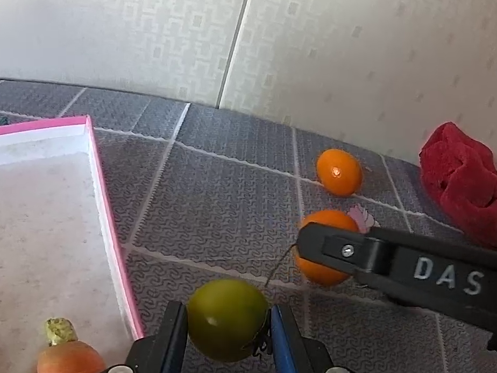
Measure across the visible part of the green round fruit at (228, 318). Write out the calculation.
True size ≈ 3.2 cm
Endpoints: (228, 278), (228, 363)
Size in the image = 363 - 278 = 85 px
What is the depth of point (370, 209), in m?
0.255
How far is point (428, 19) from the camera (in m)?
0.220
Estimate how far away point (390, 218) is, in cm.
25.4
